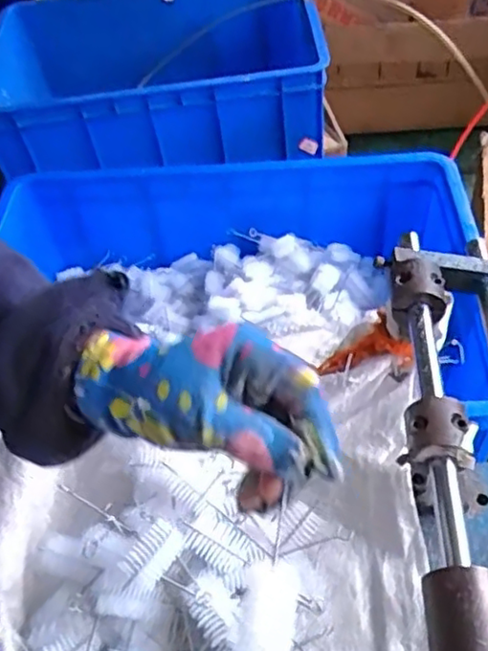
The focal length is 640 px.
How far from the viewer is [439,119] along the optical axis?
1724 millimetres

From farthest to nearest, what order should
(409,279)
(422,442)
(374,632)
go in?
(409,279) → (374,632) → (422,442)

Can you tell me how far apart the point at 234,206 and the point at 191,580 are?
0.62 metres

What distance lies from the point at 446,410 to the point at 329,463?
0.12m

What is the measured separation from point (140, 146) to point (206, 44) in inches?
15.02

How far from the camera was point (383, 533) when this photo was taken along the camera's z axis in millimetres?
437

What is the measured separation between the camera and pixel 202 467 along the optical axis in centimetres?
44.6

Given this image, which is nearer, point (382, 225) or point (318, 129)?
point (382, 225)

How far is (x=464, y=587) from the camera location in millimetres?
304

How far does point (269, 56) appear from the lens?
1.26 metres

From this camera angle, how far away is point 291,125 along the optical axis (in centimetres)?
113.6

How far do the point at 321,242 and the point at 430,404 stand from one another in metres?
0.57

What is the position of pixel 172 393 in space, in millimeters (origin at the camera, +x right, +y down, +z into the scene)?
(-33, 32, 299)

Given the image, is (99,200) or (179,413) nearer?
(179,413)

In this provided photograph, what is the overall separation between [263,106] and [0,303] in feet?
2.85

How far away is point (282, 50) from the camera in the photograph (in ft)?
4.08

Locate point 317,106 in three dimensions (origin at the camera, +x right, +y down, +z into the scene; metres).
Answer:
(0.127, -0.377, 1.109)

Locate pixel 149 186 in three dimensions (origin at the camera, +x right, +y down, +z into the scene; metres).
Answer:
(-0.135, -0.200, 0.931)

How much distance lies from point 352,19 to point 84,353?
1.61 meters

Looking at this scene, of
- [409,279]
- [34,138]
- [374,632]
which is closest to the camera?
[374,632]

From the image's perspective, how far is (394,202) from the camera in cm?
87.5

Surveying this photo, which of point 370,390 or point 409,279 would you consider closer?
point 409,279

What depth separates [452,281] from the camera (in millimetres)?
469
